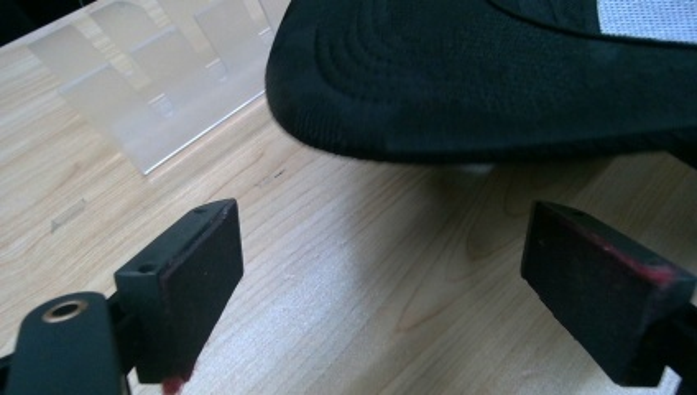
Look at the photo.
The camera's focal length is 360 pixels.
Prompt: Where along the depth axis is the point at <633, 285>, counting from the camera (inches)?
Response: 2.6in

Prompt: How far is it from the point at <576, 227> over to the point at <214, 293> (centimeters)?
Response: 8.4cm

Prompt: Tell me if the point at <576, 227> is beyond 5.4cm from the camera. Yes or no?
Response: yes

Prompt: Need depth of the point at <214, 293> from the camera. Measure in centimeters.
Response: 8.1cm

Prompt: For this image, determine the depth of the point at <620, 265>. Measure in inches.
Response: 2.7in

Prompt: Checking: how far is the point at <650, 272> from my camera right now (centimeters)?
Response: 6.4cm

